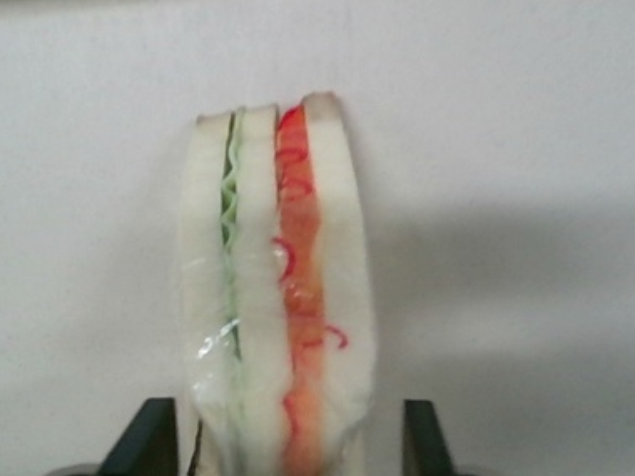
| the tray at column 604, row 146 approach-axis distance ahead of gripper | 7 cm |
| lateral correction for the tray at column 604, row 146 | right 10 cm |
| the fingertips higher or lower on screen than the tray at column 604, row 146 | lower |
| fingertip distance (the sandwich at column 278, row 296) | 3 cm |
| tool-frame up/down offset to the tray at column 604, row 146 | up 7 cm |
